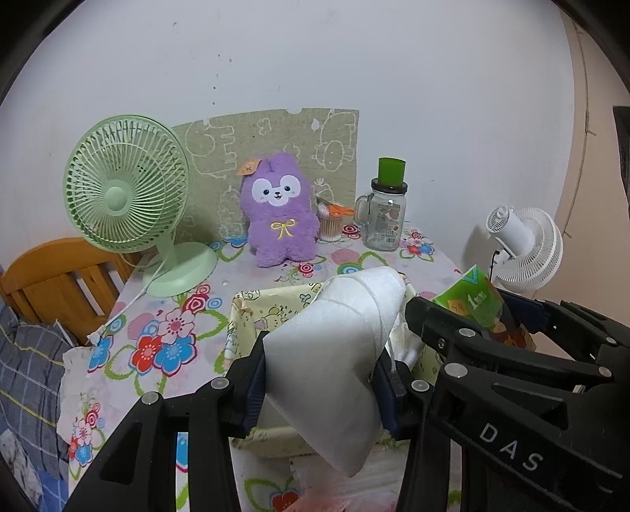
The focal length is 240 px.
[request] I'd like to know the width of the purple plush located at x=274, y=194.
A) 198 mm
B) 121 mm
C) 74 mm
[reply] B
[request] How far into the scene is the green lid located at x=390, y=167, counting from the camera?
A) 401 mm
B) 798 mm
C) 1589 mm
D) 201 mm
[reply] A
